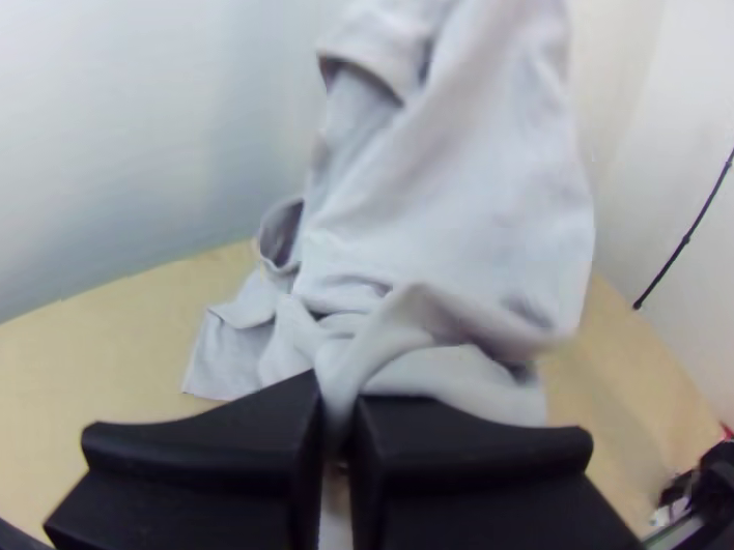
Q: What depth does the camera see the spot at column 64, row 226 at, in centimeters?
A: Roughly 41.2cm.
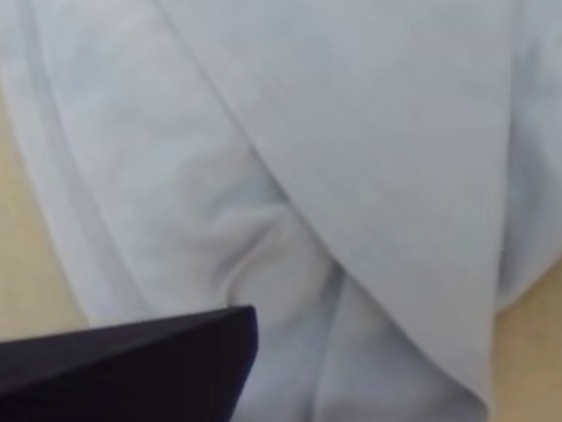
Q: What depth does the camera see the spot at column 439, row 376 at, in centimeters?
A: Roughly 17.9cm.
